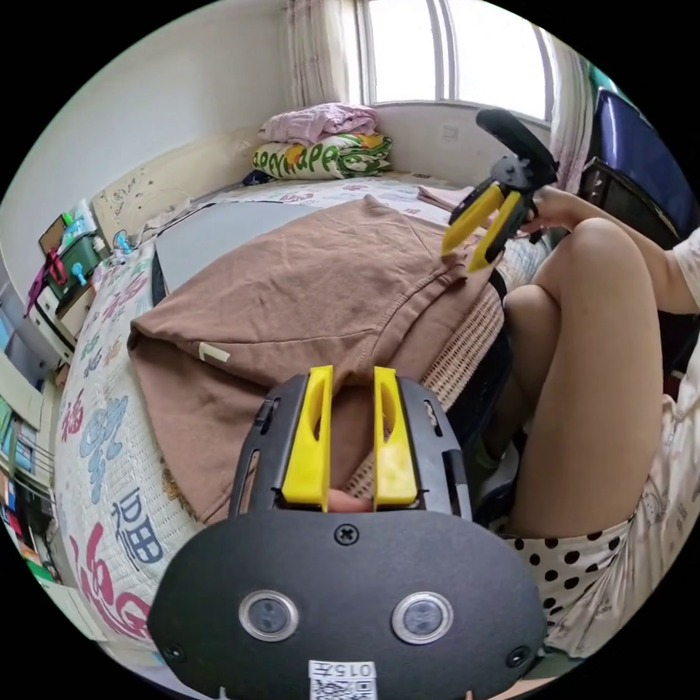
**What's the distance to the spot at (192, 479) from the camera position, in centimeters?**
About 18.2 cm.

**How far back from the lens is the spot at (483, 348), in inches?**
About 11.6 in.

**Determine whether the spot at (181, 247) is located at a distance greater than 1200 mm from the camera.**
Nope.

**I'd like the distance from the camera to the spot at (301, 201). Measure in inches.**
About 34.2 in.

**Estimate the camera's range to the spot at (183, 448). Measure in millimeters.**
About 209 mm.

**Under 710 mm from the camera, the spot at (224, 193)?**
Nope.

